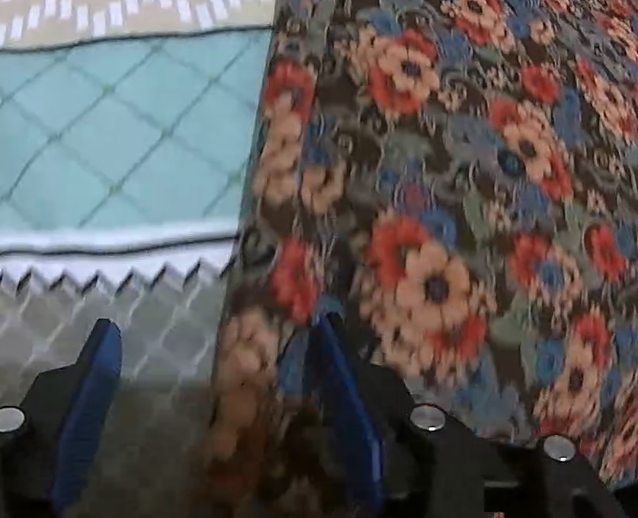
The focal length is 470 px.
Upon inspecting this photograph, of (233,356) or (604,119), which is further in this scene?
(604,119)

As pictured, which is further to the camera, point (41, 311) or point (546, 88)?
point (546, 88)

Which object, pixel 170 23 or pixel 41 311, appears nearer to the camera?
pixel 41 311

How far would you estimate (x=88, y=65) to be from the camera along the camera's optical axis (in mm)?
136

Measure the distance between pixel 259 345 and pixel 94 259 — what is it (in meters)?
0.050

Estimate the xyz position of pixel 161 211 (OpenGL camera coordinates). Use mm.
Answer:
(-44, 13, -126)

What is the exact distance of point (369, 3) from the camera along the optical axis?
173 mm

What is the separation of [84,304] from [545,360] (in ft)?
0.449

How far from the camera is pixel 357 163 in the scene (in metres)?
0.143

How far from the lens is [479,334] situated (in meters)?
0.132

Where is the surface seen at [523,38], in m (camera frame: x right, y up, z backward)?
(0.101, 0.097, -0.189)

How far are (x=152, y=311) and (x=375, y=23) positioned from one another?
0.136 metres

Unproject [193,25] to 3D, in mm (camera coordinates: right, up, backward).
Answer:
(-43, 85, -153)

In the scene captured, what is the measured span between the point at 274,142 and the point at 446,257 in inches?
2.38

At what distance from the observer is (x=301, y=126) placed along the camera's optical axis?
13.1cm

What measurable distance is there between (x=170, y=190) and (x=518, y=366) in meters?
0.117

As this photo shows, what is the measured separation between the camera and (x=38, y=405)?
0.073 meters

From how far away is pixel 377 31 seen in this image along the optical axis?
0.548 feet

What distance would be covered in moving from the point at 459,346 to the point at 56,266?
4.46 inches

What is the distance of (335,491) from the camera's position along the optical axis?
0.363 feet

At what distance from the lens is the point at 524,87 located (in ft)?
0.579
